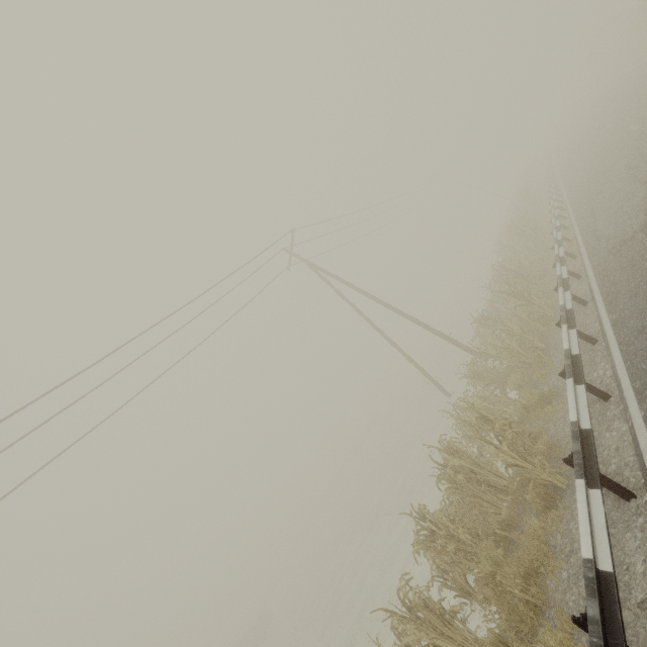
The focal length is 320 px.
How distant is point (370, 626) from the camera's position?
12.2 m

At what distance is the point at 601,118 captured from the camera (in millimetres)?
22016

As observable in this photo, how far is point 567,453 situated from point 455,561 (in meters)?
2.90

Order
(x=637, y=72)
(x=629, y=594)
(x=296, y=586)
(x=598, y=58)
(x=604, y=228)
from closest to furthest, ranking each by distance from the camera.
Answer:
1. (x=629, y=594)
2. (x=604, y=228)
3. (x=637, y=72)
4. (x=296, y=586)
5. (x=598, y=58)

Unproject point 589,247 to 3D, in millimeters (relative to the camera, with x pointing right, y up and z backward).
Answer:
(8698, 2492, -10562)

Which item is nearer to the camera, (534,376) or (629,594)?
(629,594)

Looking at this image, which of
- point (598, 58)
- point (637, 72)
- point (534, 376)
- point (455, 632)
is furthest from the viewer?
point (598, 58)

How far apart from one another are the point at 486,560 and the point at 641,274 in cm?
653

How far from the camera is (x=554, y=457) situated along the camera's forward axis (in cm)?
638

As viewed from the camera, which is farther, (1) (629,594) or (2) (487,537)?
(2) (487,537)

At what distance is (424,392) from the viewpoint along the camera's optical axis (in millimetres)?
33188

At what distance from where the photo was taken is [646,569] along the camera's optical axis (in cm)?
366

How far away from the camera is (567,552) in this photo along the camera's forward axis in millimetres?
4816

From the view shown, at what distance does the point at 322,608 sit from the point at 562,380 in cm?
2103

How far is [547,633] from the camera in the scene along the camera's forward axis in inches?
166

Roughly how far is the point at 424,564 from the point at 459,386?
11313mm

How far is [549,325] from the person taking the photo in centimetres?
1032

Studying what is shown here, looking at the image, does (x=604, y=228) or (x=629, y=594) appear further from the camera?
(x=604, y=228)

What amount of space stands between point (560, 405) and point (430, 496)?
30.0 feet

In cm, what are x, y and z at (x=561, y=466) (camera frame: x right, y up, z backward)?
(438, -263, -595)

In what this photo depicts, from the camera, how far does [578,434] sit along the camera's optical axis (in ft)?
14.9
